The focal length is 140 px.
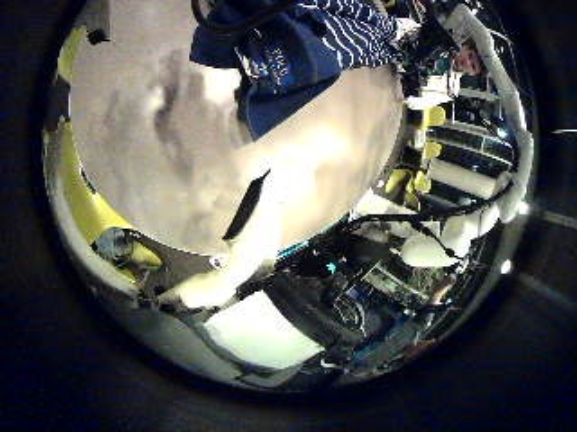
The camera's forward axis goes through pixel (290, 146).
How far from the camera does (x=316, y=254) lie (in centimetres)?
35.8

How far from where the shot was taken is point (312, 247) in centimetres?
37.4

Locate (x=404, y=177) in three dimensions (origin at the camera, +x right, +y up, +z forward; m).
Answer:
(2.313, -0.642, 2.204)

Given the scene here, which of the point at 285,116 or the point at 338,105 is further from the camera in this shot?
the point at 338,105

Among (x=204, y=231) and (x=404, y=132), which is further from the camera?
(x=404, y=132)

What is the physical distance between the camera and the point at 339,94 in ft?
0.787

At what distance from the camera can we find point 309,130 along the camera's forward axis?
0.221m

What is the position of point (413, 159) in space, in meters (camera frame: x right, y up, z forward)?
(2.875, -0.318, 2.470)

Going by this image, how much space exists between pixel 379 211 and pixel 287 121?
431 millimetres

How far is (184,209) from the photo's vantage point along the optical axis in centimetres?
14.6

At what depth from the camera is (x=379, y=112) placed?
0.326 meters

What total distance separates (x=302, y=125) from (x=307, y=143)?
0.032 m

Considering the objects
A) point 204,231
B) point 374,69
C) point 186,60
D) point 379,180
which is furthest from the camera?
point 379,180

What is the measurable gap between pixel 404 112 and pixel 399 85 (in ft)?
8.471

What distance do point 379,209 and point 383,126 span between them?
0.273 meters

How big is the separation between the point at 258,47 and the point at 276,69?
37 millimetres

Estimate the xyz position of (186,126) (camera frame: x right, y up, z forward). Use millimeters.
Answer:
(-122, 22, 135)

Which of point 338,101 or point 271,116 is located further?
point 338,101

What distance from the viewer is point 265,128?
0.166 m

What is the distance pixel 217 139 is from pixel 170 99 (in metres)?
0.075

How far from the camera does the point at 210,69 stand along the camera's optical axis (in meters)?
0.133

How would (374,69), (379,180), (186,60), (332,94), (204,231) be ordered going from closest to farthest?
(186,60), (204,231), (332,94), (374,69), (379,180)

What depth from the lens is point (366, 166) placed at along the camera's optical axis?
338 mm
